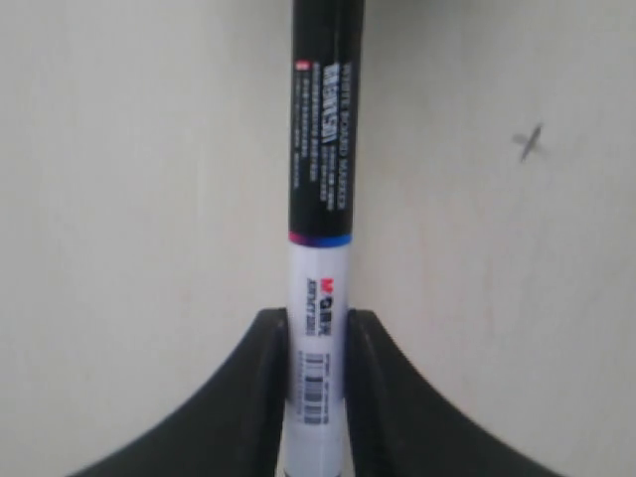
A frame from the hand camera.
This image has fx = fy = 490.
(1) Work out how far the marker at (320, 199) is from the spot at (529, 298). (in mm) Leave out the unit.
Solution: 70
